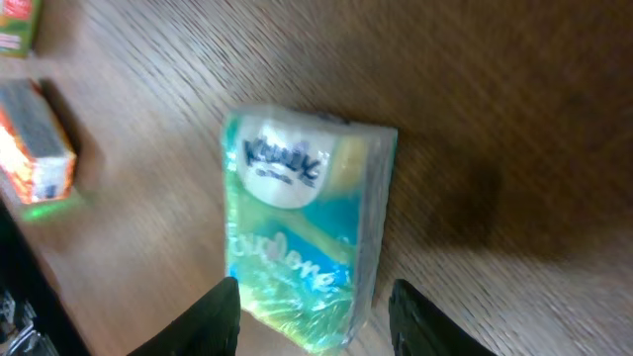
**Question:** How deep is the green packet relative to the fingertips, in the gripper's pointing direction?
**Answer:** 15.3 cm.

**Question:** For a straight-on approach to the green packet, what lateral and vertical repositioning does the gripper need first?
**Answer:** 18.7 cm left, then 7.3 cm up.

